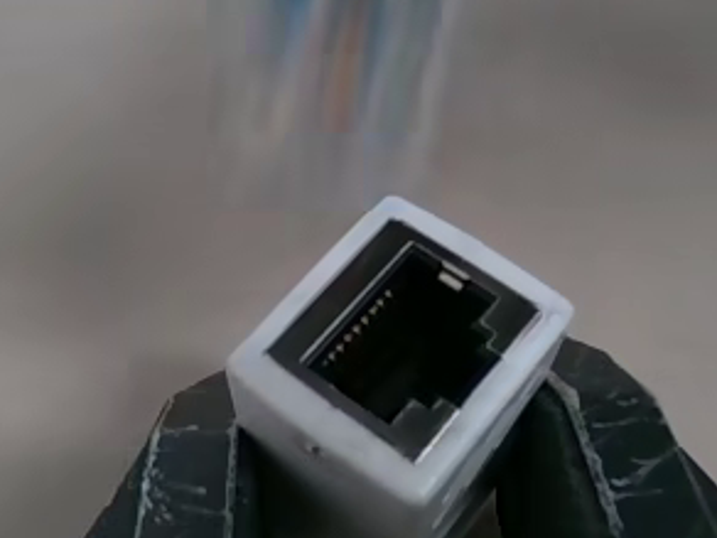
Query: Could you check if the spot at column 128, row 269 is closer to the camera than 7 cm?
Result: No.
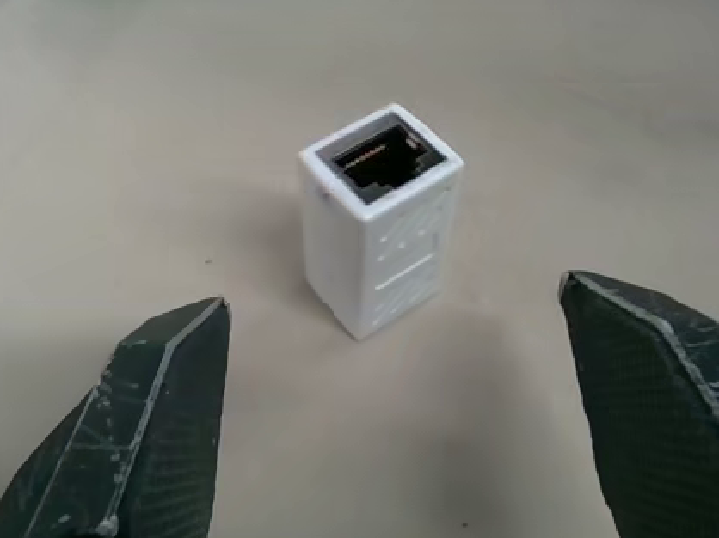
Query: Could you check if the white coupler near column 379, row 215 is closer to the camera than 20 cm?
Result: Yes.
